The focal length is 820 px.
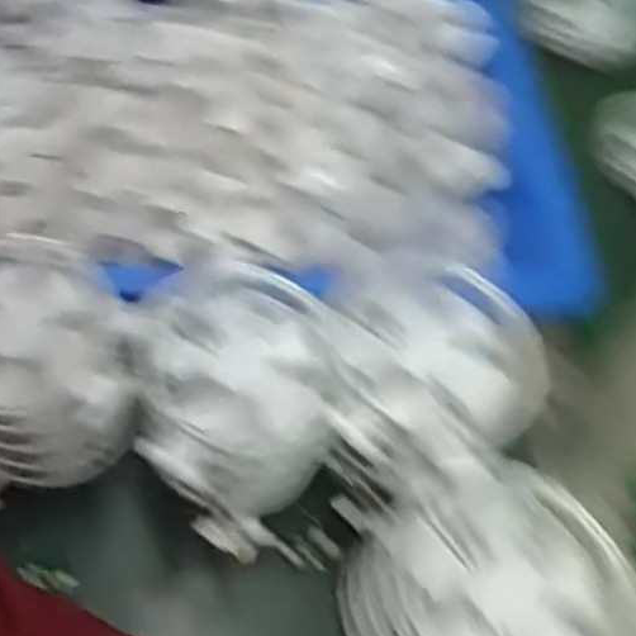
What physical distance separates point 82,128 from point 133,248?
0.090 m

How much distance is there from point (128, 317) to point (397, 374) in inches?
5.43

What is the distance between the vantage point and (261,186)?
1.604ft

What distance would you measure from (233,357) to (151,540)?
145mm

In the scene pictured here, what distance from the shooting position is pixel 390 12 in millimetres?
605

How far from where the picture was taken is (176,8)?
2.073 ft

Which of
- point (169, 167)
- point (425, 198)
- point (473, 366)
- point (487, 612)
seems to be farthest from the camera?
point (425, 198)

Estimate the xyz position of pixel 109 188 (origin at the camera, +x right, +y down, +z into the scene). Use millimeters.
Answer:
(-125, -78, 477)

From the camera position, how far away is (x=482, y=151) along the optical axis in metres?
0.578

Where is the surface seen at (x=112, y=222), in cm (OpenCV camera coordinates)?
(-12.2, -5.6, 47.3)

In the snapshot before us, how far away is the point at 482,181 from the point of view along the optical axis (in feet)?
1.857

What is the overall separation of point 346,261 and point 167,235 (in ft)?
0.347

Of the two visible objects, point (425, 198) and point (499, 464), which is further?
point (425, 198)

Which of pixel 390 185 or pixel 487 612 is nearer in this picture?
pixel 487 612

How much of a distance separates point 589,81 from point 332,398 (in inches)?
15.46

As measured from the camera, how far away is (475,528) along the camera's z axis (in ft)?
1.256

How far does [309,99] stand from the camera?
508 millimetres

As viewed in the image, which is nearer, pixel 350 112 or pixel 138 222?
pixel 138 222

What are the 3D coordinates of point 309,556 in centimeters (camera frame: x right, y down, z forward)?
(-0.8, 12.3, 47.3)

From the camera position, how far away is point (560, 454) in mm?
517

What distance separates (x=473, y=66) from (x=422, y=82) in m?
0.049

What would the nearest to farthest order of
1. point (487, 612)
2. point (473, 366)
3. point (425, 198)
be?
point (487, 612)
point (473, 366)
point (425, 198)

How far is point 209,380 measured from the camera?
402 millimetres
